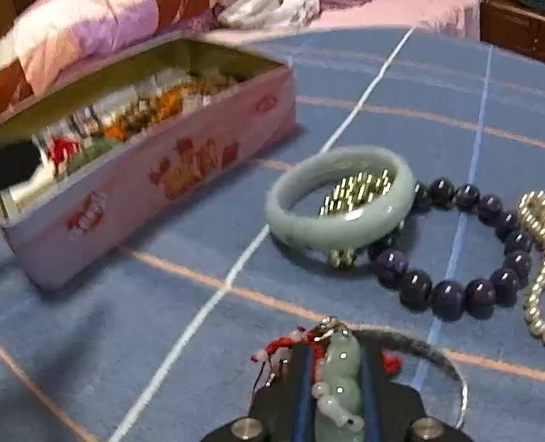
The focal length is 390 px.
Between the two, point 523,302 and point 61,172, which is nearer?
point 523,302

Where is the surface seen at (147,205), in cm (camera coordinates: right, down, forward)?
(-6.8, -0.9, 20.3)

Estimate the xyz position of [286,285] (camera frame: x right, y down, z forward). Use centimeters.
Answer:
(0.6, 2.8, 16.7)

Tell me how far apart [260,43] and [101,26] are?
2.201 ft

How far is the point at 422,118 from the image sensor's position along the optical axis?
0.836 ft

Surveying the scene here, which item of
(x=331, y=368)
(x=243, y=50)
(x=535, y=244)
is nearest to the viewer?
(x=331, y=368)

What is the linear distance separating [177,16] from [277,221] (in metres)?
0.972

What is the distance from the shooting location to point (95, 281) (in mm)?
182

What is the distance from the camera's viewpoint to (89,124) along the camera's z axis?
0.288m

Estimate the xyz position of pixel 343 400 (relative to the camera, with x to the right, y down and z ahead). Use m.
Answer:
(0.019, 0.049, 0.096)

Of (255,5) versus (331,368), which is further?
(255,5)

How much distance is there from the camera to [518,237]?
0.155m

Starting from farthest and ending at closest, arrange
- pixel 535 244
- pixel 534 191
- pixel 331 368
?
1. pixel 534 191
2. pixel 535 244
3. pixel 331 368

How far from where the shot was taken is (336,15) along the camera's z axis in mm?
1031

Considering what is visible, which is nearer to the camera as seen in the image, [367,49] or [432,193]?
[432,193]

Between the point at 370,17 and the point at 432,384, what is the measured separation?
3.698 ft

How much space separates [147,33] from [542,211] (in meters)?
1.014

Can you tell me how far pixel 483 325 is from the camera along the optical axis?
0.137 m

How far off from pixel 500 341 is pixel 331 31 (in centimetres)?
37.9

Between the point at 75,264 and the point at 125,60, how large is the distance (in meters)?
0.191

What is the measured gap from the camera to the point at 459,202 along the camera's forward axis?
7.27 inches

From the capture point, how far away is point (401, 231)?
0.181 m

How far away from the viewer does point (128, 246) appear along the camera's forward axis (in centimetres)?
19.9
